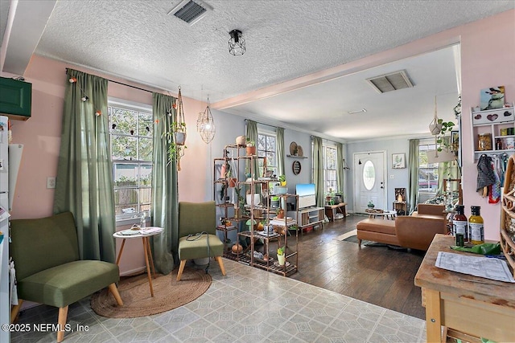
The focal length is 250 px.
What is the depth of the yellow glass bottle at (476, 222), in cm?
127.6
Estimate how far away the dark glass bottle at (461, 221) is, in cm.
136.7
